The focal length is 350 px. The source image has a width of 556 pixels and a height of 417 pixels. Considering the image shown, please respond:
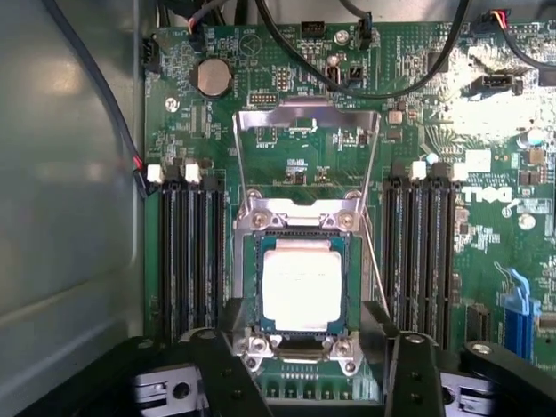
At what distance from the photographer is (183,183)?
189mm

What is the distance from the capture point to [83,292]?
0.15 metres

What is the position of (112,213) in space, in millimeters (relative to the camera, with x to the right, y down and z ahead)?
(-83, 3, 174)

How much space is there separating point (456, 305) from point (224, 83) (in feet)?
0.59

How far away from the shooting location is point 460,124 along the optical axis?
0.19 m

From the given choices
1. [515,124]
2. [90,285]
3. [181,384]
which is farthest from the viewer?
[515,124]

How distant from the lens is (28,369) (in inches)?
4.75

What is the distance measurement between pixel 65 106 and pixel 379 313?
0.15 meters

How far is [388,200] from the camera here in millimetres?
191

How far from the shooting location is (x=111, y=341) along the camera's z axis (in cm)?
17.7

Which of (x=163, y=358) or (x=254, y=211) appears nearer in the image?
(x=163, y=358)

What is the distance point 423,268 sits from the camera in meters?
0.19

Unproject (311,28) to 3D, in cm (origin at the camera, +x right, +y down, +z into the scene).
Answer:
(1.8, -9.8, 19.1)

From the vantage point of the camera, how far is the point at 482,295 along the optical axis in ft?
0.63

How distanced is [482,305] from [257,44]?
19.2 cm

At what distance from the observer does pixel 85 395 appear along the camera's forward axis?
7.4 cm

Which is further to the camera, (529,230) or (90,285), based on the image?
(529,230)

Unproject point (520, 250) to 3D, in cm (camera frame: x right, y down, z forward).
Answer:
(13.3, 2.3, 19.1)

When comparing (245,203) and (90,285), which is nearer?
(90,285)

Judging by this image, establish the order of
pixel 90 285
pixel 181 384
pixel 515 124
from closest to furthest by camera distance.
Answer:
pixel 181 384, pixel 90 285, pixel 515 124

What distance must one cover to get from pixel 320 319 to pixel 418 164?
0.316 ft

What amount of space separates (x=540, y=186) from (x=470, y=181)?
0.04 meters

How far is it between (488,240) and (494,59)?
9.9 centimetres
